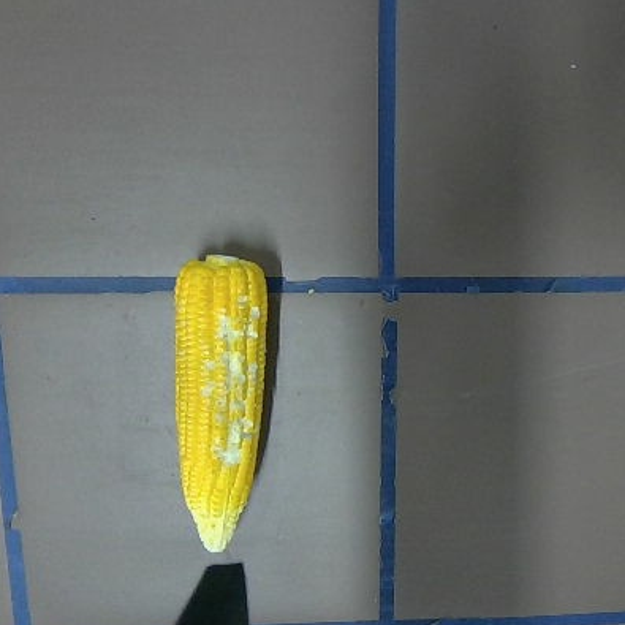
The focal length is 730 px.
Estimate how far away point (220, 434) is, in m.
0.420
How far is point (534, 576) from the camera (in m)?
0.503
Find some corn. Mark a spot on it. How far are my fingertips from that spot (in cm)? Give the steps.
Where the fingertips would meet: pixel (464, 577), depth ≈ 16.0 cm
Corn: pixel (222, 288), depth ≈ 40.2 cm
Forward = object depth - fingertip depth = 40.2 - 16.0 = 24.2 cm
Right of the fingertips ≈ -11.4 cm
Down from the fingertips ≈ -7.2 cm
Total distance = √(forward² + right² + down²) = √(24.2² + (-11.4)² + (-7.2)²) = 27.7 cm
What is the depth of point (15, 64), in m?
0.410
